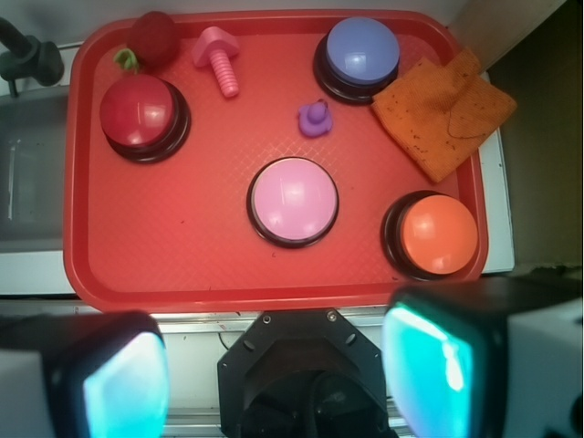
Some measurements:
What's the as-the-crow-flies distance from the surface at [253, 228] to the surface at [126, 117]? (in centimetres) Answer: 15.5 centimetres
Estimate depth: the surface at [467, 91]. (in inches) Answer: 10.9 inches
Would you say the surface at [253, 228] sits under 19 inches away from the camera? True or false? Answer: True
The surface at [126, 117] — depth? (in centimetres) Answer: 26.8 centimetres
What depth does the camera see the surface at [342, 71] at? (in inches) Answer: 10.9 inches
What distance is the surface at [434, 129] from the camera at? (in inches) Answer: 11.3 inches
